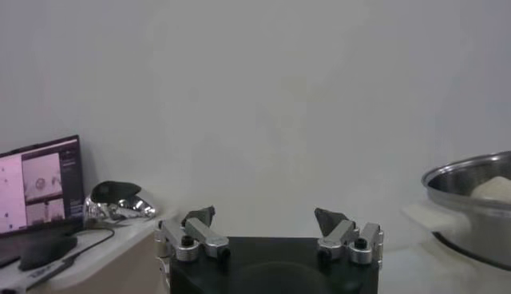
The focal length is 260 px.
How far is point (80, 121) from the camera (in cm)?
81.7
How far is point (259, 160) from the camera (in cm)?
71.6
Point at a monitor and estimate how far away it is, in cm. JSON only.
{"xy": [41, 183], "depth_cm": 81.6}
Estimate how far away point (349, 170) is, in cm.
67.7
